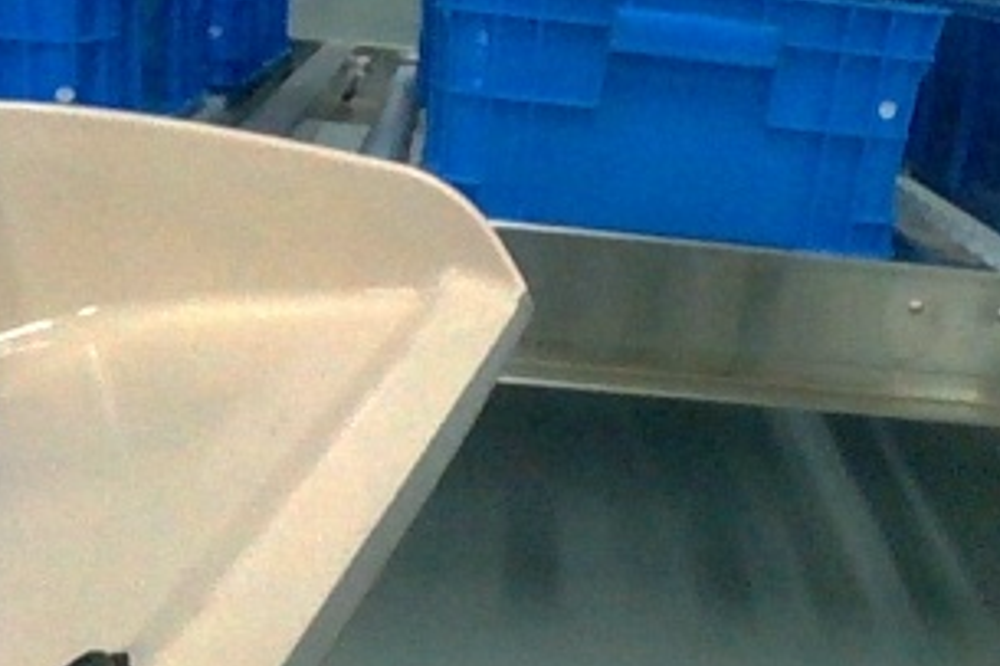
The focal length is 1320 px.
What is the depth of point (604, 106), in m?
0.791
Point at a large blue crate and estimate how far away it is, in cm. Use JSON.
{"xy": [608, 90], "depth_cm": 78.5}
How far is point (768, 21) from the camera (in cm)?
77.1
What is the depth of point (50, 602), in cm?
24.1
